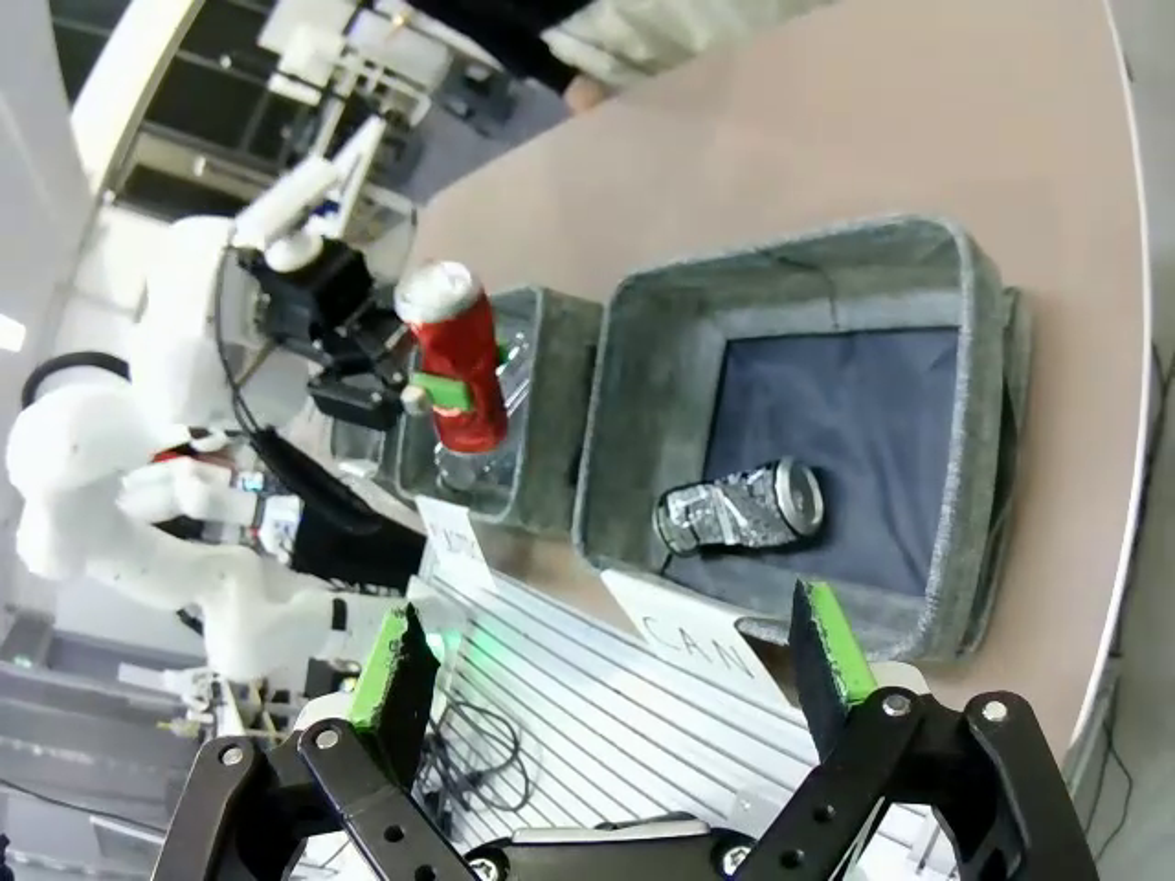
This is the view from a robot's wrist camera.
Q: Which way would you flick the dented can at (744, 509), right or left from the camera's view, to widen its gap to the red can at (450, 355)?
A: right
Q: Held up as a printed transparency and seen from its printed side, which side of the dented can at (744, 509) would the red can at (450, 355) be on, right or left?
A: left
